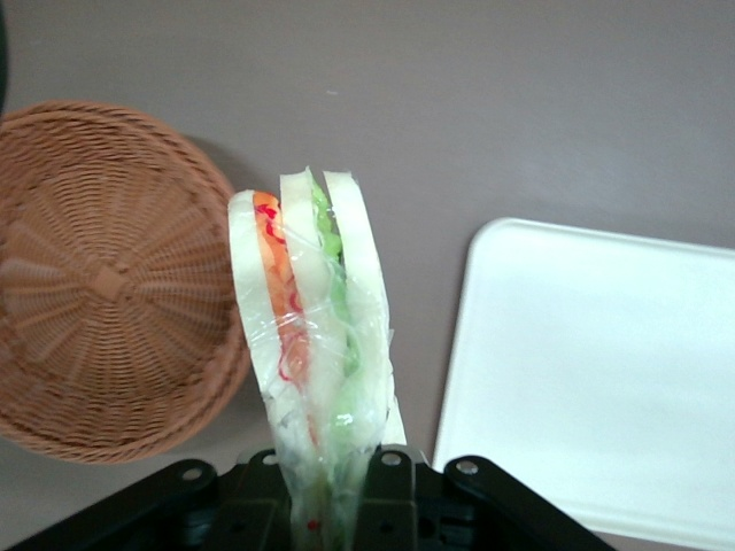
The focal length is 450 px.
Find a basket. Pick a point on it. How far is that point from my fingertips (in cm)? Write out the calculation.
Where the fingertips would meet: at (337, 424), depth ≈ 16.3 cm
Basket: at (123, 355), depth ≈ 39.9 cm
Ahead = object depth − fingertip depth = 39.9 − 16.3 = 23.6 cm
Right of the fingertips ≈ -21.1 cm
Down from the fingertips ≈ 1.4 cm
Straight-line distance = √(ahead² + right² + down²) = √(23.6² + (-21.1)² + 1.4²) = 31.7 cm
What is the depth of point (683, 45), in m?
0.363
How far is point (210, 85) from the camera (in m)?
0.384
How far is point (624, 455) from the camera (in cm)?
40.0
